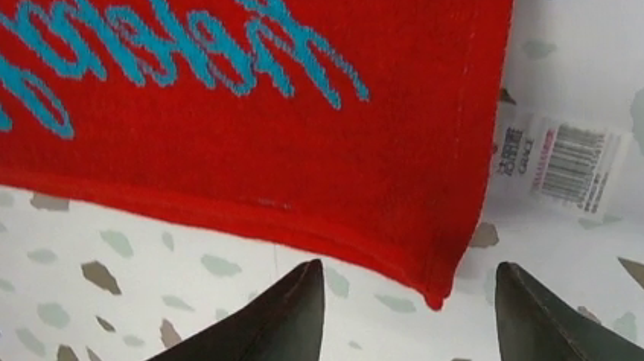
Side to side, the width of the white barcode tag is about 1.4 inches.
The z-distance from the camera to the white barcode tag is 6.8 inches.
